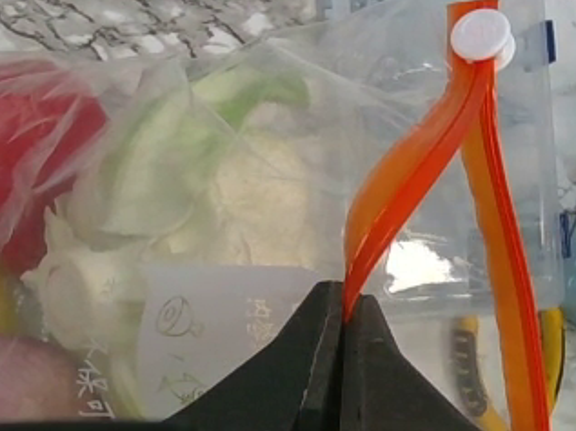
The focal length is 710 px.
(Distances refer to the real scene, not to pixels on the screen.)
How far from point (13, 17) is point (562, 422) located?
15.28 inches

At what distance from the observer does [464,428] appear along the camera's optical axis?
7.6cm

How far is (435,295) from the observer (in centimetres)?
39.3

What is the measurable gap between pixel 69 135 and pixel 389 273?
175mm

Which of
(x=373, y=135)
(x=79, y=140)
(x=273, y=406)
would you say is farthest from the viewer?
(x=373, y=135)

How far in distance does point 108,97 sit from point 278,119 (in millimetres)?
83

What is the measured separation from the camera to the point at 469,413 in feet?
1.331

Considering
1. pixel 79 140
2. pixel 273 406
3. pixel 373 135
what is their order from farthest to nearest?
pixel 373 135
pixel 79 140
pixel 273 406

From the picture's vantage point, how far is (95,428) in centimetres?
3.4

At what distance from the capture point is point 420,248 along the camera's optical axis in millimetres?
393

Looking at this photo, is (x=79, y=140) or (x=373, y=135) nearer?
(x=79, y=140)

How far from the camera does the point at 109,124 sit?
0.339 m

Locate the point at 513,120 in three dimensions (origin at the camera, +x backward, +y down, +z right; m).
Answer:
(-0.420, -0.057, 0.137)

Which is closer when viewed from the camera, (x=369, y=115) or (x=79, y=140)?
(x=79, y=140)

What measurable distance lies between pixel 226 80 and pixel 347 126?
0.221 feet

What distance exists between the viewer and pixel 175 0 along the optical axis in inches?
14.66

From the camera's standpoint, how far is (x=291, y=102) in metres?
0.372

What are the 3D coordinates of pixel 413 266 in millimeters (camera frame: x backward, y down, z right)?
(-390, 28, 70)

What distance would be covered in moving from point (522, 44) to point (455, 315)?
16.5 cm

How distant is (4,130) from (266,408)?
27.6 cm

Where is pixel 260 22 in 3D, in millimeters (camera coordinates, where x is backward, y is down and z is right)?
(-389, -104, -14)

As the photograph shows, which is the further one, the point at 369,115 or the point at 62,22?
the point at 369,115

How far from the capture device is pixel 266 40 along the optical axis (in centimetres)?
38.9
